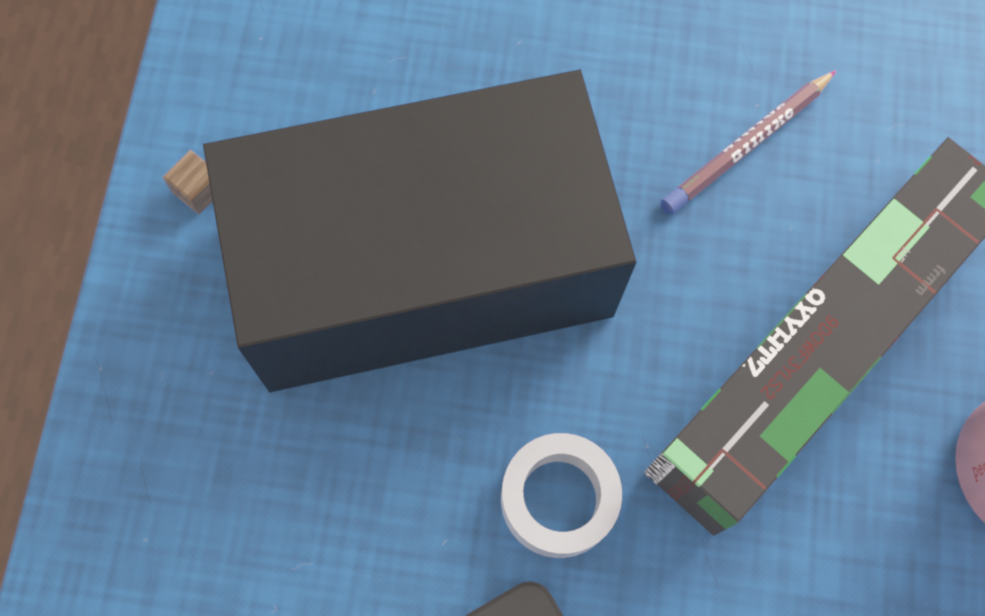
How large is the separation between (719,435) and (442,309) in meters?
0.118

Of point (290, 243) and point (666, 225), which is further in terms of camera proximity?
point (666, 225)

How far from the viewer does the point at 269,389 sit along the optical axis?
1.585 ft

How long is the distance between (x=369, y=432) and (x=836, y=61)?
0.285 metres

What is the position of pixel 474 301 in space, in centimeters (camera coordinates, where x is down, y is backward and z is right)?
(-0.3, -43.4, -0.7)

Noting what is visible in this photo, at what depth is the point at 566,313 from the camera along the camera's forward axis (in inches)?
18.87

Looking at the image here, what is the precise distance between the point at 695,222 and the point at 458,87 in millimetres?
129

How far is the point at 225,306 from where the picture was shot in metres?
0.501

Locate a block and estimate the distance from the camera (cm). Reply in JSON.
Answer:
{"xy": [190, 182], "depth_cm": 49.9}

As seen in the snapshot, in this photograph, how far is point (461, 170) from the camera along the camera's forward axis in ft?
1.455

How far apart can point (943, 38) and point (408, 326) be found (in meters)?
0.308

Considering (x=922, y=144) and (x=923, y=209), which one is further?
(x=922, y=144)

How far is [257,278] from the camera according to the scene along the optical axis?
428 millimetres

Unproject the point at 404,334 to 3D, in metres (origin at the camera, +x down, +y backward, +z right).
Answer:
(0.011, -0.453, -0.035)

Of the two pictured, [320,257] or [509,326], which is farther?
[509,326]

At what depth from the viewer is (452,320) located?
451 mm

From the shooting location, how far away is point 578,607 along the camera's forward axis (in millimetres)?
465

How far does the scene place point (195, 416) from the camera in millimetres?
485
